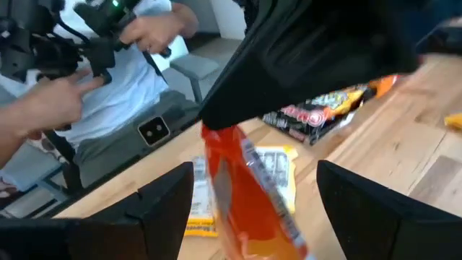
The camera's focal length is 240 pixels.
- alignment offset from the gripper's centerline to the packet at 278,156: 0.039 m to the right; 0.071 m down
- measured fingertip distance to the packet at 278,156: 0.174 m
